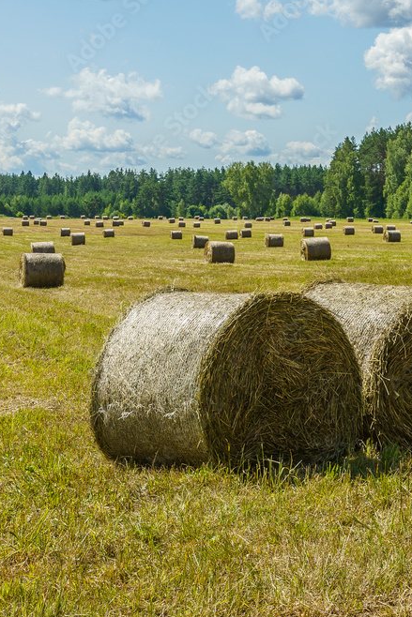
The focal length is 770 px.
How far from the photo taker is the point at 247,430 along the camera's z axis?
756 centimetres

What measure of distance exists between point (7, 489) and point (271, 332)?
9.55 feet

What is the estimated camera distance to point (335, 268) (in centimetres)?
2753

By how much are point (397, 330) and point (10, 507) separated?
4.31 metres

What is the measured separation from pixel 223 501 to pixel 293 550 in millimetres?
1093

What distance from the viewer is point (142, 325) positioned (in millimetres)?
8278

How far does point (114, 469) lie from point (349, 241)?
42190mm

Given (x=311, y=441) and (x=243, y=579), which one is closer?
(x=243, y=579)

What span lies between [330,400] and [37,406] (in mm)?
3948

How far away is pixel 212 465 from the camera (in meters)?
7.35

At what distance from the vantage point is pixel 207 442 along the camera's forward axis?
7.25 metres

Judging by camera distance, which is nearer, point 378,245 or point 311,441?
point 311,441

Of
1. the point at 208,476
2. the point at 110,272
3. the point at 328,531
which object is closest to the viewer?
the point at 328,531

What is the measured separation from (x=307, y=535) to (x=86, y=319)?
1175cm

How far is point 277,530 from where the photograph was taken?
5.83m

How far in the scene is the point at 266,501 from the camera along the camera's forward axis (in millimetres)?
6441

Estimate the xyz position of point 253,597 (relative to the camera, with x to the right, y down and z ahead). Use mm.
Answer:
(307, 1854, 4885)

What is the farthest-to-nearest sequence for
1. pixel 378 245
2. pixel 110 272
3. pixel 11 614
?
1. pixel 378 245
2. pixel 110 272
3. pixel 11 614

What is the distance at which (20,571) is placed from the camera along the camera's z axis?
17.2ft

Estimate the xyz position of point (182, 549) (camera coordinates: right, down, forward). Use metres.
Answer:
(-0.17, 1.73, 5.49)

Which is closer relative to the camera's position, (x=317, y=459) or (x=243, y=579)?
(x=243, y=579)

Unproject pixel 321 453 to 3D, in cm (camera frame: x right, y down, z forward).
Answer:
(119, 150, 792)

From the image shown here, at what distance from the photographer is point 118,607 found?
476cm
